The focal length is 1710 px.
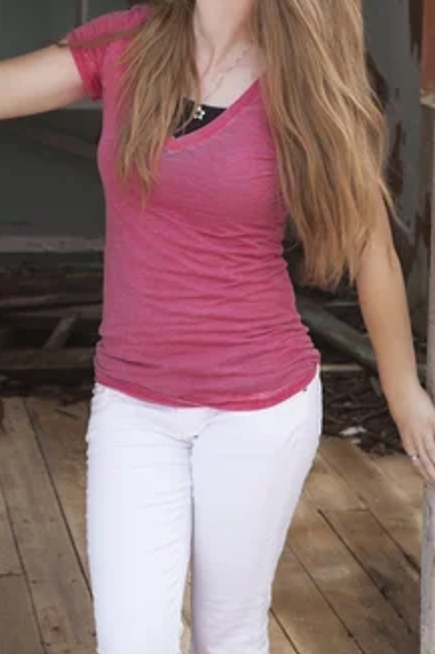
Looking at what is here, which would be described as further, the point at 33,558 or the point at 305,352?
the point at 33,558

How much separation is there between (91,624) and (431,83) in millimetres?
4082

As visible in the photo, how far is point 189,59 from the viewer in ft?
9.81

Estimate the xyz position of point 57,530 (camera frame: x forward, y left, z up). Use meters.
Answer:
(5.38, 0.50, -0.64)

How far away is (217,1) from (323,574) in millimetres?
2460

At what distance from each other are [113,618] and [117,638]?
0.03 metres

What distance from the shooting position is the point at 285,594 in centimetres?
489

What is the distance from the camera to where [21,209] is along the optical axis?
9.68 meters

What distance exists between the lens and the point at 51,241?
365 inches

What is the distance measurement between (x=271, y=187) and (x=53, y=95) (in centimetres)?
43

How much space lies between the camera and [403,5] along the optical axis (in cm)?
819

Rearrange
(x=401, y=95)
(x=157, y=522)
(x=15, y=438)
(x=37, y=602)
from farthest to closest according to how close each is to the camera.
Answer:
(x=401, y=95) → (x=15, y=438) → (x=37, y=602) → (x=157, y=522)

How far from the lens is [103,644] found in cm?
292

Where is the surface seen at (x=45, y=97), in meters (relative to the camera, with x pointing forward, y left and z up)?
(3.01, 0.31, 0.41)

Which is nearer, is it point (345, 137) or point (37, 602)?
point (345, 137)

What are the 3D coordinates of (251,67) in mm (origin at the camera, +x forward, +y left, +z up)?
(3008, -61, 460)

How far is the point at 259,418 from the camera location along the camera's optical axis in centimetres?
296

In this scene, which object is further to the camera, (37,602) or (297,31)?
(37,602)

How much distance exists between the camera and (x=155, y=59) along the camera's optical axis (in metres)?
2.98

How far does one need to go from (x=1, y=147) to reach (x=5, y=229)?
0.47m

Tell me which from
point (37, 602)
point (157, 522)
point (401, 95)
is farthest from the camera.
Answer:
point (401, 95)

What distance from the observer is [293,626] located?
465 centimetres

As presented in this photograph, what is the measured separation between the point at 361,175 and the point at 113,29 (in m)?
0.53
